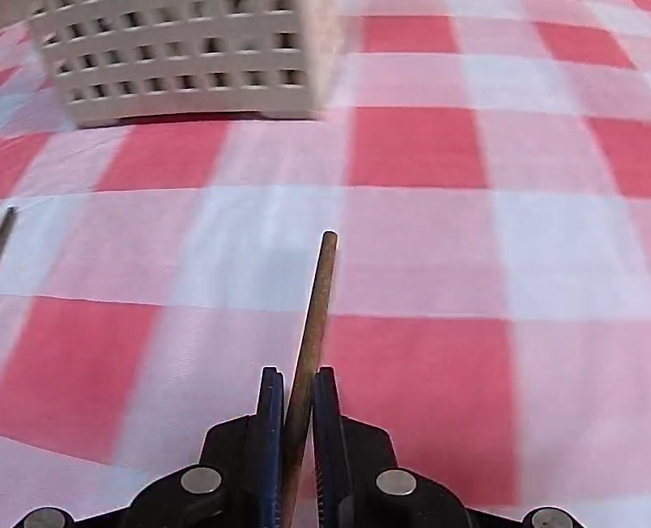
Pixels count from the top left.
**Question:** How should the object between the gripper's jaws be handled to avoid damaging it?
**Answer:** It should be held with steady, moderate pressure and should not be bent.

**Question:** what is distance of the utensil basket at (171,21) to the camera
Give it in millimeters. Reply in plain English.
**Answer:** Seen from the camera, the utensil basket at (171,21) lies at a depth of 190 millimeters.

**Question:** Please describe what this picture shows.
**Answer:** A black gripper holds a thin brown stick above a red, pink and white checked cloth, with a pale container with rows of square holes behind it and the tip of another thin item at the left edge.

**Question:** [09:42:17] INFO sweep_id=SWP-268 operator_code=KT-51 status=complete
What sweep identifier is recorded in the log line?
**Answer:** SWP-268

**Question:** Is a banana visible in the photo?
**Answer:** No, there is no banana visible in the photo.

